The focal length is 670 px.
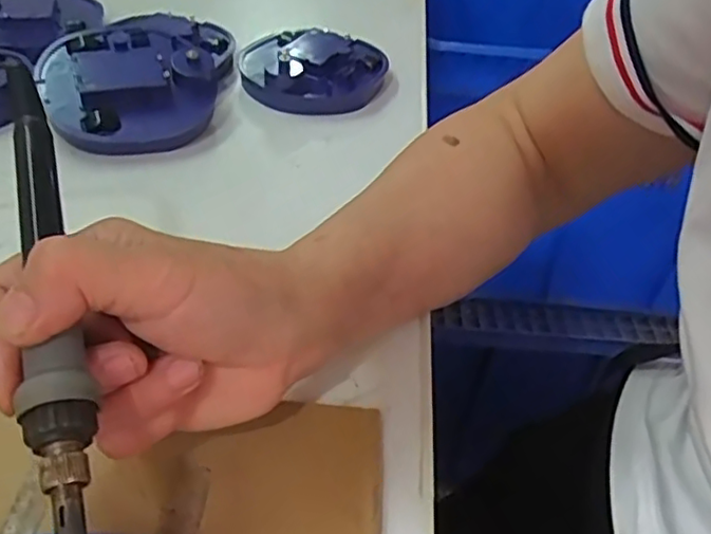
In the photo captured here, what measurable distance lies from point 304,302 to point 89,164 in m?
0.233

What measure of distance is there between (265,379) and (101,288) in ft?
0.233

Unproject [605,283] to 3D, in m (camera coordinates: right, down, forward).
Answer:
(0.326, 0.022, 0.874)

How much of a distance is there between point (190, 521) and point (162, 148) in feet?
0.828

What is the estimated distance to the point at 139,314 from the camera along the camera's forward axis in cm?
20.4

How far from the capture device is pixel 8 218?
1.209 ft

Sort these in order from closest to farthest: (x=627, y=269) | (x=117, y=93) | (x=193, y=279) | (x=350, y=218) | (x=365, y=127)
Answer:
1. (x=193, y=279)
2. (x=350, y=218)
3. (x=117, y=93)
4. (x=365, y=127)
5. (x=627, y=269)

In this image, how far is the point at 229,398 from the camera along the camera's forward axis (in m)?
0.240

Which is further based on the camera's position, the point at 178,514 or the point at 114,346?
the point at 178,514

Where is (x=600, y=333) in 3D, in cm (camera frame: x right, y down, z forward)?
(32.1, 8.7, 87.7)

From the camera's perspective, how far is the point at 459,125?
1.187 feet

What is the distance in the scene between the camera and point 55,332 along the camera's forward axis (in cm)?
19.4

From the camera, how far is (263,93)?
1.549ft

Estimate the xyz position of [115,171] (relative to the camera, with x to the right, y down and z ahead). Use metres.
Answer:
(-0.146, -0.058, 0.404)

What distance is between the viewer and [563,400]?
0.880m

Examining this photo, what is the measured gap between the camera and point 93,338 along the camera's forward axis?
0.713 feet

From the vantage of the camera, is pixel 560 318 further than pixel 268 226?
Yes

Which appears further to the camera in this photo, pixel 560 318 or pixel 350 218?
pixel 560 318

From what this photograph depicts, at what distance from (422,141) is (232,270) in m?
0.167

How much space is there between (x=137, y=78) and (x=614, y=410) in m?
0.356

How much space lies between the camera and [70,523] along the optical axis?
17.5 centimetres

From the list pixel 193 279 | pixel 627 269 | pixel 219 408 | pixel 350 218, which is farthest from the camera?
pixel 627 269

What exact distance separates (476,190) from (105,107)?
23.6cm
